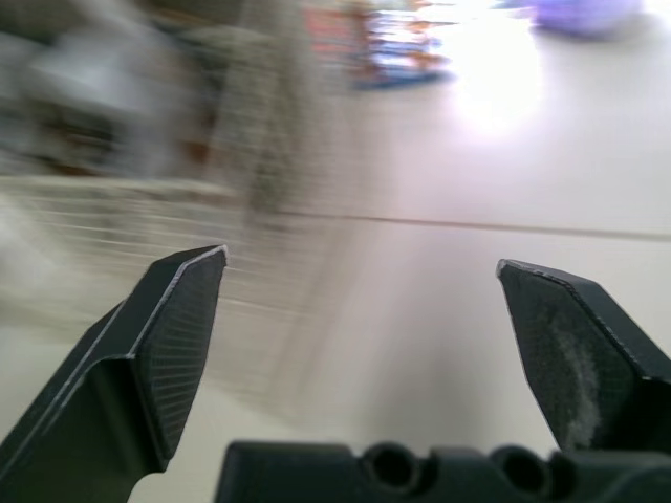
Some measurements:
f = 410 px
Find the depth of the surface at x=77, y=350. (Unit: cm) Approx. 6.0 centimeters
Give the range difference of the surface at x=587, y=25 relative to the surface at x=167, y=375. (Unit: cm) Approx. 34.8 centimeters
What distance is there between the surface at x=587, y=25 and the surface at x=167, y=375? (Unit: cm) Approx. 51.6 centimeters
The surface at x=578, y=407 is it farther from camera than the surface at x=514, y=309? No
Checking: how far is the surface at x=604, y=406 from my camera right now? (Unit: cm) Approx. 6.4 centimeters
